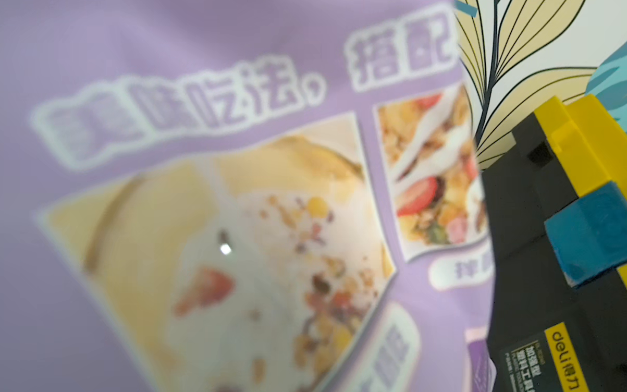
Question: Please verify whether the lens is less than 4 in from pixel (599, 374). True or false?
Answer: false

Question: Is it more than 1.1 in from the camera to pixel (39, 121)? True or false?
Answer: true

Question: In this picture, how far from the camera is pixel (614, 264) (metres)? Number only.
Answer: 0.210

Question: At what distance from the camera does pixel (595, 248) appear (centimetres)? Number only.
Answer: 22.6

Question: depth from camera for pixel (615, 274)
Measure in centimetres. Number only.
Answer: 20.5

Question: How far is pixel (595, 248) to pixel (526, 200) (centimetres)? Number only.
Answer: 9.5

